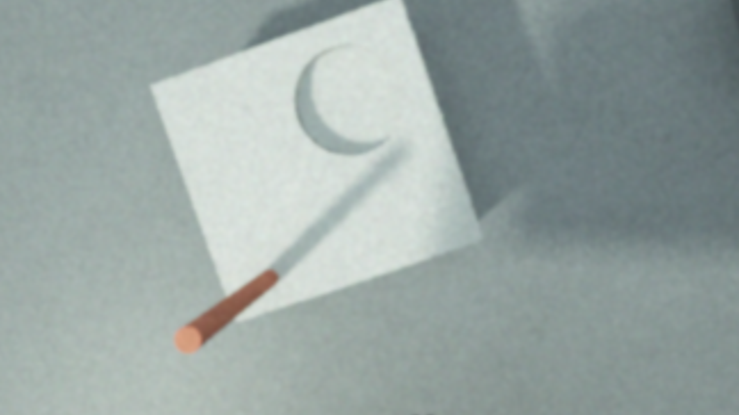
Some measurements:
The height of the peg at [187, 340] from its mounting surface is 2.4 in.
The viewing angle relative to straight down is 9°.
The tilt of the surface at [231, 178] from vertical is 90°.
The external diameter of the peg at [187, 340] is 0.2 in.
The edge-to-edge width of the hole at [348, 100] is 1.2 in.
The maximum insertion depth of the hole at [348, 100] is 0.3 in.
